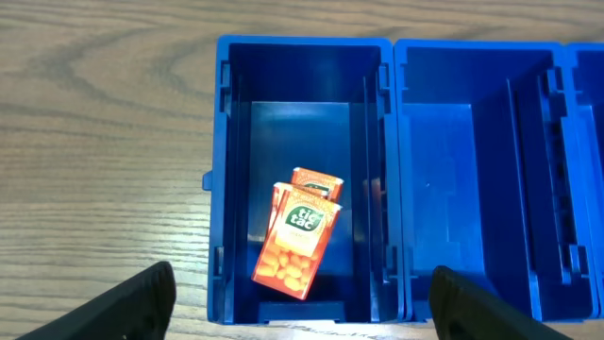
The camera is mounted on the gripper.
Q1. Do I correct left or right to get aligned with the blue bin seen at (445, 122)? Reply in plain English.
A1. Right.

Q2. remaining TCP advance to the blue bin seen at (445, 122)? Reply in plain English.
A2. 17.7 cm or so.

